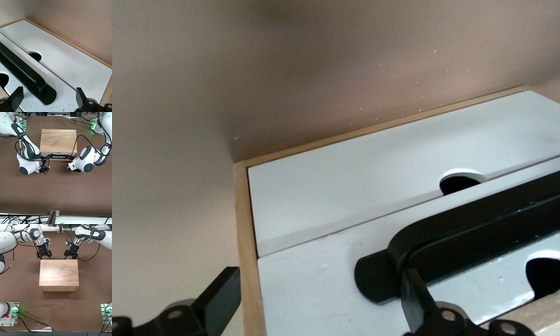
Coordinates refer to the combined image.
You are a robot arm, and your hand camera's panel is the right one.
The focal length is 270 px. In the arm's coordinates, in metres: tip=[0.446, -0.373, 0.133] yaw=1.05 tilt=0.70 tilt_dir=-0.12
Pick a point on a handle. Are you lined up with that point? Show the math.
Handle: pixel (448, 241)
Going straight down, the gripper lands at: (279, 144)
Gap right in the image ~ 0.075 m
Gap up in the image ~ 0.016 m (as if seen from straight overhead; perspective puts the point's pixel below the landing spot)
Image right, in the arm's axes = (cos(yaw), sin(yaw)) = (cos(1.05), sin(1.05)) = (0.498, 0.867)
Image up, in the arm's axes = (-sin(yaw), cos(yaw)) = (-0.867, 0.498)
Move = gap right * image right + gap up * image up = 0.075 * (0.498, 0.867) + 0.016 * (-0.867, 0.498) = (0.023, 0.073) m
New position = tip + move = (0.446, -0.373) + (0.023, 0.073) = (0.469, -0.300) m
Length of the move = sqrt(0.023**2 + 0.073**2) = 0.077 m
Lined up (within 0.02 m)? 0.077 >= 0.02, so no
